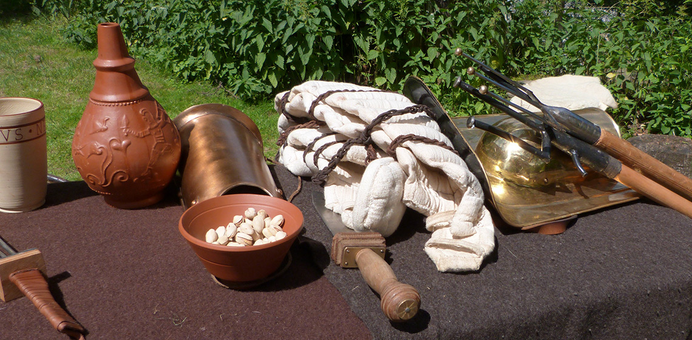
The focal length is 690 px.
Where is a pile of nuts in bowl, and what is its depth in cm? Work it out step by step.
Position in the image: (248, 230)
Opposite edges: (205, 237), (283, 223)
Size in pixels = √((283 − 205)² + (237 − 223)²) = 79 px
True size ≈ 10.6 cm
Distance = focal length × true size / size in pixels = 690 × 10.6 / 79 = 92.6 cm
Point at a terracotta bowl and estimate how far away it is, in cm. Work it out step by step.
Position in the image: (238, 255)
Opposite edges: (181, 232), (297, 237)
Size in pixels = √((297 − 181)² + (237 − 232)²) = 116 px
True size ≈ 15.3 cm
Distance = focal length × true size / size in pixels = 690 × 15.3 / 116 = 91.0 cm
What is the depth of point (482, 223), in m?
1.026
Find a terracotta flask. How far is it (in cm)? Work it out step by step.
Position in the image: (123, 131)
Opposite edges: (107, 23), (136, 207)
Size in pixels = √((136 − 107)² + (207 − 23)²) = 186 px
True size ≈ 28.1 cm
Distance = focal length × true size / size in pixels = 690 × 28.1 / 186 = 104.2 cm
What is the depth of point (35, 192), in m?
1.091
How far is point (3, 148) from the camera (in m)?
1.013
